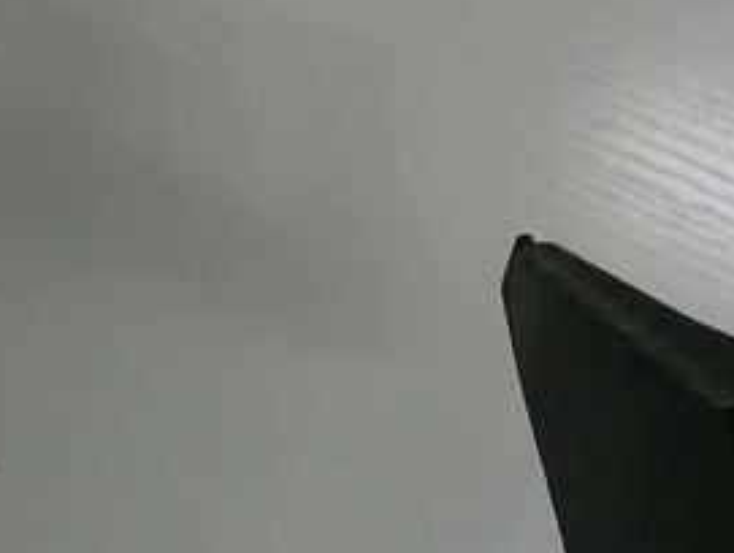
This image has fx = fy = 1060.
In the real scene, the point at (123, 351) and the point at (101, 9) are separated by 0.102 m, point to point.
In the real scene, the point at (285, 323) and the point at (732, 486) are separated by 0.232 m, point to point.
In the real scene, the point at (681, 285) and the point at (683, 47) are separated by 0.066 m, point to point.
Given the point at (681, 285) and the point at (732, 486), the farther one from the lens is the point at (681, 285).
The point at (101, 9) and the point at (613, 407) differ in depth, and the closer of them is the point at (613, 407).
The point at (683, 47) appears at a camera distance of 0.296 m.
